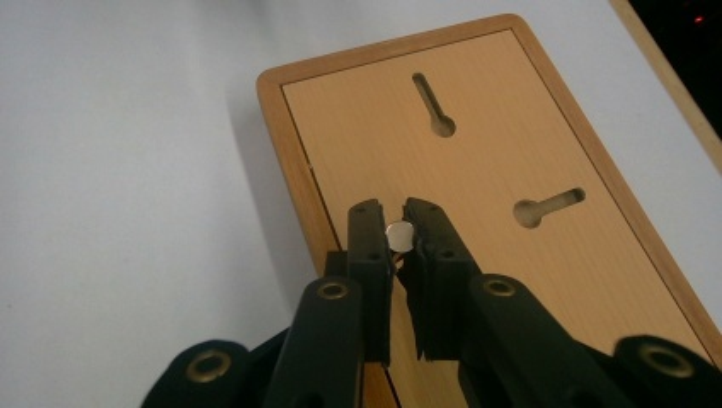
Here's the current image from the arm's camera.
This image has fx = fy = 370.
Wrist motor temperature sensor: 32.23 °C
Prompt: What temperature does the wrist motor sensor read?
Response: The wrist motor sensor reads 32.23 °C.

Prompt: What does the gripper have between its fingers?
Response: The gripper has a small silver piece with a round end between its fingers.

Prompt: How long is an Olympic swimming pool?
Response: 50 metres

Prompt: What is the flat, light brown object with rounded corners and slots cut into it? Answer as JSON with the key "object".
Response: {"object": "wooden board"}

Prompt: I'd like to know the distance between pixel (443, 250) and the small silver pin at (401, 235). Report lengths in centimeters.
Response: 1.5

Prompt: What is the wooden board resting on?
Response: a white surface

